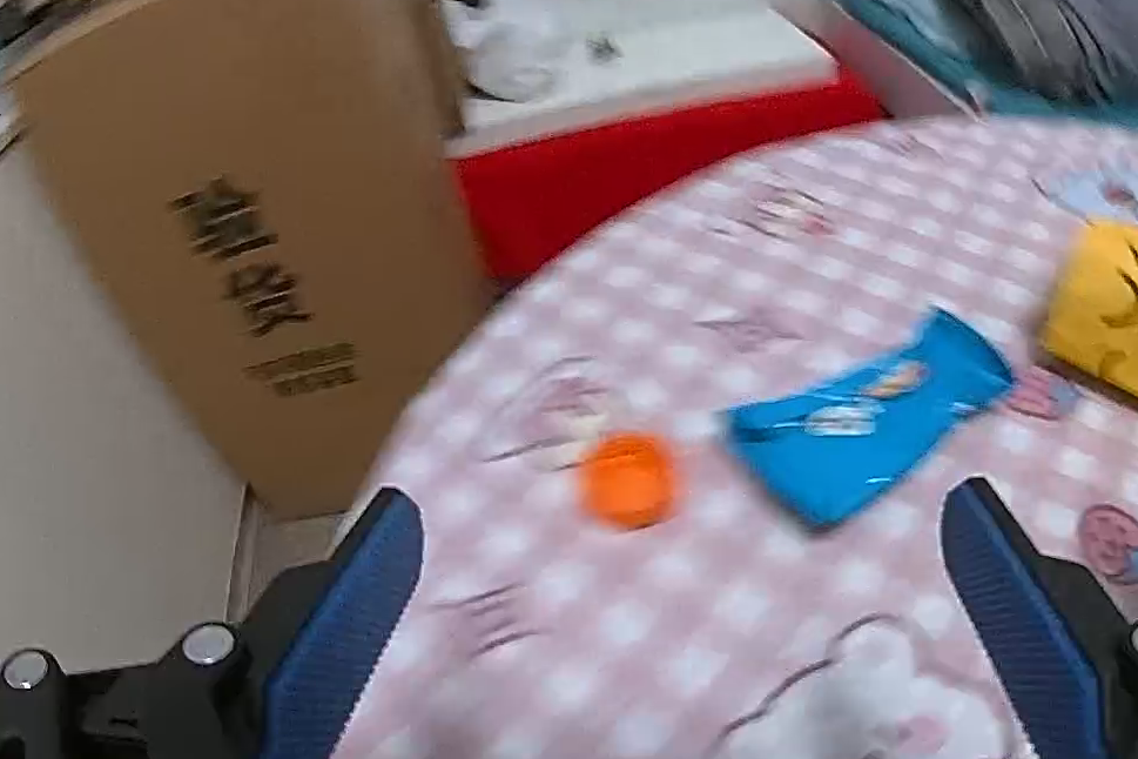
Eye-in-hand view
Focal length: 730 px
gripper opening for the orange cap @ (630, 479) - 0.029 metres.
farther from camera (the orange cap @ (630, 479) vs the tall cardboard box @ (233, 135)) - The tall cardboard box.
